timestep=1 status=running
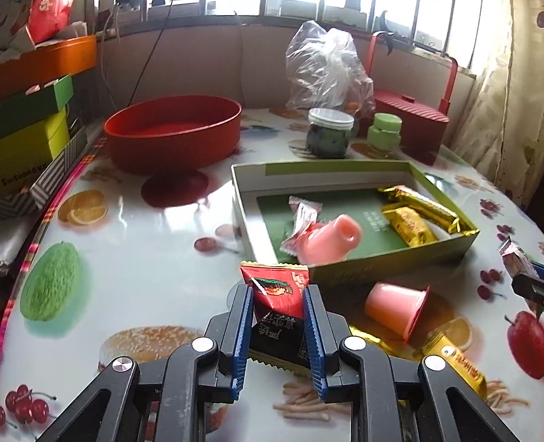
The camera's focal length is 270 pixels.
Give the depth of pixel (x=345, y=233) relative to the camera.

About 19.1cm

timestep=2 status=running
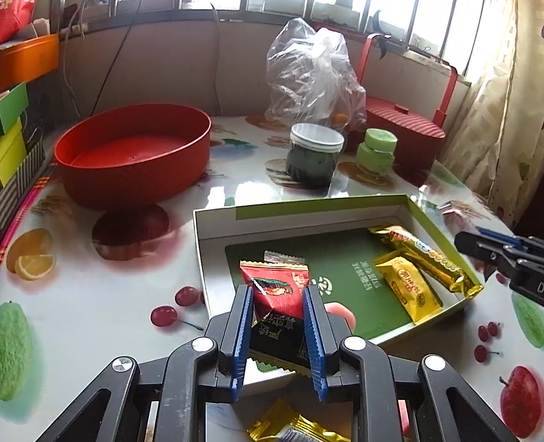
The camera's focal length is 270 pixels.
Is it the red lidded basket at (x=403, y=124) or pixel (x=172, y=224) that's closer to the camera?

Pixel (x=172, y=224)

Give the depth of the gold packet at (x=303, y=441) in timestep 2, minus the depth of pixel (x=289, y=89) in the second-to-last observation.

-49.0cm

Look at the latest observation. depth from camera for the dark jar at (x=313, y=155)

About 32.9cm

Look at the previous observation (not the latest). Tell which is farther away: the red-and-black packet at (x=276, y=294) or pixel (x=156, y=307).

Pixel (x=156, y=307)

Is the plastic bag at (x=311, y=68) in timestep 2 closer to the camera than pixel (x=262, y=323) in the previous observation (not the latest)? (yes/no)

No

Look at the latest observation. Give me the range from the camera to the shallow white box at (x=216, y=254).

About 23.3cm

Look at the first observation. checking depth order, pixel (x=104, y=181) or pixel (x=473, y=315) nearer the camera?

Pixel (x=473, y=315)

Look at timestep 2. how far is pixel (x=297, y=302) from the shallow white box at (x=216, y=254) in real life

About 13.3cm

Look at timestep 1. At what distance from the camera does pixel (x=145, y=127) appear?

About 43.2cm

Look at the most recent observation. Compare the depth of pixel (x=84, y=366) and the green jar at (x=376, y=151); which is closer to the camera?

Pixel (x=84, y=366)

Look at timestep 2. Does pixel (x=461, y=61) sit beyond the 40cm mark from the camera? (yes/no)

Yes

